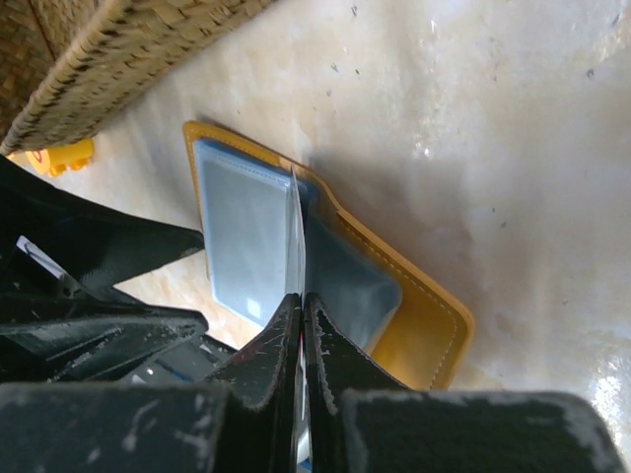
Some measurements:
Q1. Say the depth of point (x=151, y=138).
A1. Its depth is about 9.7 inches.

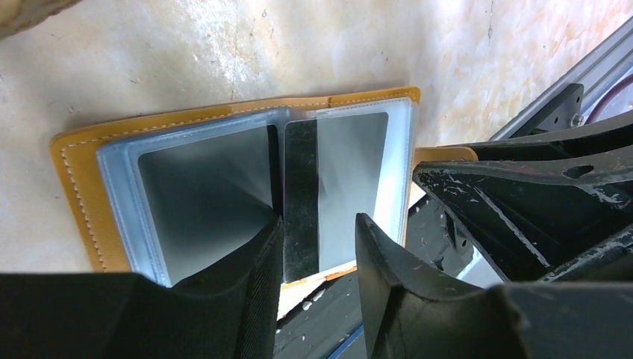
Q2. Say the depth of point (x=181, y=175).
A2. Its depth is about 4.7 inches.

